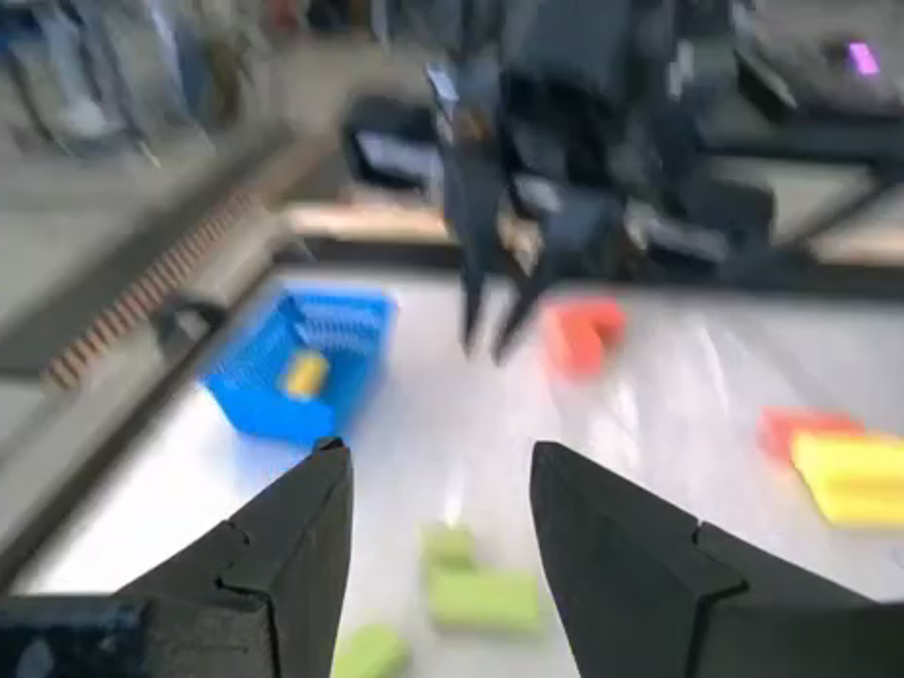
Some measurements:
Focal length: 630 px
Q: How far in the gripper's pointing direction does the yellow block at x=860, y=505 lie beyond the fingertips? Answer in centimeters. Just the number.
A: 24.3
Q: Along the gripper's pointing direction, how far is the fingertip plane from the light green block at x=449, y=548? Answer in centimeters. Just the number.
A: 22.7
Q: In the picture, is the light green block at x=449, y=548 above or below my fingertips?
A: below
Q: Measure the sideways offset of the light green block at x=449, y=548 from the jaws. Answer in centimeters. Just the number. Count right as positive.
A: 2.7
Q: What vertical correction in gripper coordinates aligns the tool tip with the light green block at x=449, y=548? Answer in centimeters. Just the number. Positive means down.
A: 18.7
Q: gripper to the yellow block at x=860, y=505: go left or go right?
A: right
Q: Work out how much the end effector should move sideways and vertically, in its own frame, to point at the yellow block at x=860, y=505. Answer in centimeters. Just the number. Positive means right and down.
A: (28.7, 16.8)
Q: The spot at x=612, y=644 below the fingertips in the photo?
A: yes
